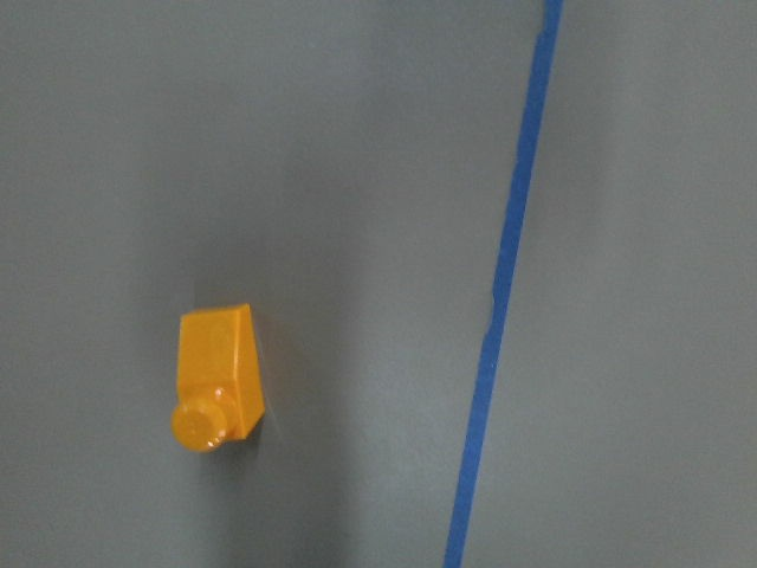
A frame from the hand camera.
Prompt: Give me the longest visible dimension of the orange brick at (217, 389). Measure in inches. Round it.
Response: Judging from the image, the orange brick at (217, 389) is about 3 inches long.

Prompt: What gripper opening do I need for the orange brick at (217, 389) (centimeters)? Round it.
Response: To grasp the orange brick at (217, 389), the gripper must open about 4 centimeters.

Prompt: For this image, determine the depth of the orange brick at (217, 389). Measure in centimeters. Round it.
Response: The camera is separated from the orange brick at (217, 389) by 27 centimeters.

